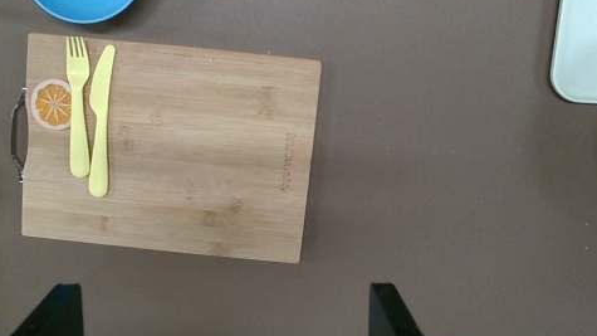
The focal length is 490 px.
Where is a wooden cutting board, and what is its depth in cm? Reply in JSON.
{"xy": [213, 126], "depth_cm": 55.1}
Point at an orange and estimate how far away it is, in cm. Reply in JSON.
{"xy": [50, 98], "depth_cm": 54.7}
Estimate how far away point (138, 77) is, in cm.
54.6
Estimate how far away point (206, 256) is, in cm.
58.1
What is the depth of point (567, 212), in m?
0.572
